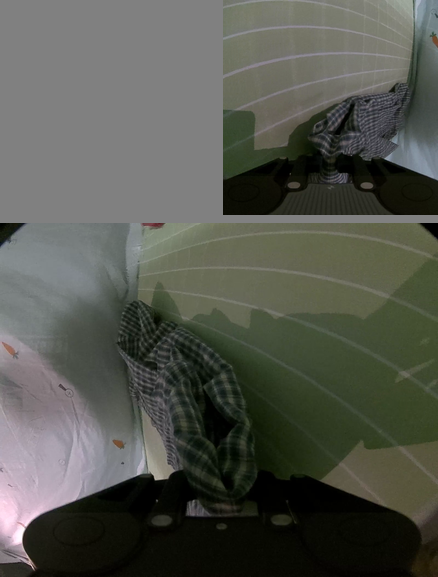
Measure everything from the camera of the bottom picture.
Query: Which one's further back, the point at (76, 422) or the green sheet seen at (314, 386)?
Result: The point at (76, 422).
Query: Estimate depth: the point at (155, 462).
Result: 67.1 cm.
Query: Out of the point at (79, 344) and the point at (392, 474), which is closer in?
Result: The point at (392, 474).
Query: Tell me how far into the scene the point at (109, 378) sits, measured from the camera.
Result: 51.3 cm.
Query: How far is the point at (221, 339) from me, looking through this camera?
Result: 21.5 cm.
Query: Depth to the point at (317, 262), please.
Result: 10.2 cm.
